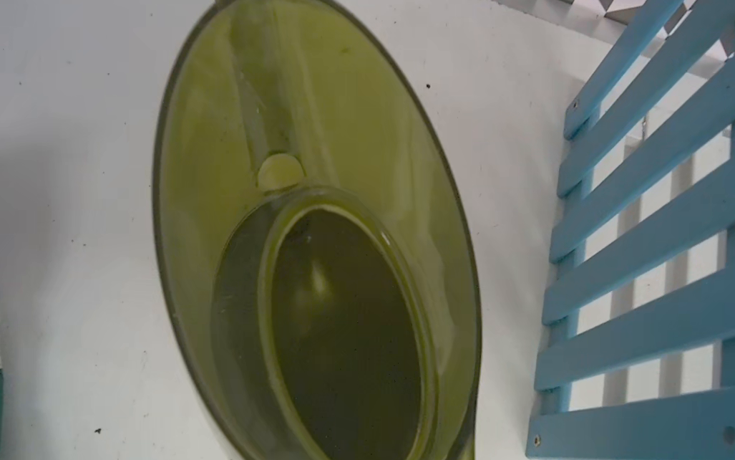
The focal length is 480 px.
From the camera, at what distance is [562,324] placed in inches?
10.52

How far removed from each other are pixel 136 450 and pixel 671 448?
0.765 feet

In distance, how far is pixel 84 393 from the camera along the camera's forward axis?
23.6 cm

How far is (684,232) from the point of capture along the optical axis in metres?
0.177

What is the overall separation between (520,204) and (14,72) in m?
0.304

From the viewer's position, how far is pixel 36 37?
1.014 ft

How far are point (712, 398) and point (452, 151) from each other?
21.1 centimetres

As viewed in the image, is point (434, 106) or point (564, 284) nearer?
point (564, 284)

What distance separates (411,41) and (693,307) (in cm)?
24.9

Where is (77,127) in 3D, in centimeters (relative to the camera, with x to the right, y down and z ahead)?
(-16.1, -5.0, 29.0)

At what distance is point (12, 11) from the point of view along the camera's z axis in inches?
12.36

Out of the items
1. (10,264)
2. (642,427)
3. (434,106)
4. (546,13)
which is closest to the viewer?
(642,427)

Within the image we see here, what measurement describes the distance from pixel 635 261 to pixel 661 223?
19 mm

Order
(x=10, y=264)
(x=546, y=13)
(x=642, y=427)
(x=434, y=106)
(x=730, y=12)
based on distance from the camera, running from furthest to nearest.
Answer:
(x=546, y=13) → (x=434, y=106) → (x=10, y=264) → (x=730, y=12) → (x=642, y=427)

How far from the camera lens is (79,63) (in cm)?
30.6

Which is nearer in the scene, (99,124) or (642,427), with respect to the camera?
(642,427)

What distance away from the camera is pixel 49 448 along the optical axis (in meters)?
0.225

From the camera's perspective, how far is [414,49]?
0.346 m

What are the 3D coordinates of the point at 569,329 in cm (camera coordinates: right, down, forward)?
(11.5, 5.4, 26.2)

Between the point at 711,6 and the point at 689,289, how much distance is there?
0.110 metres

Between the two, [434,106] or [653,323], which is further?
[434,106]

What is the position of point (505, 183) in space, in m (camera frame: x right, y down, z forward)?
(0.090, -0.025, 0.314)

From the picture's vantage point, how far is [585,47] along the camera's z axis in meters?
0.366
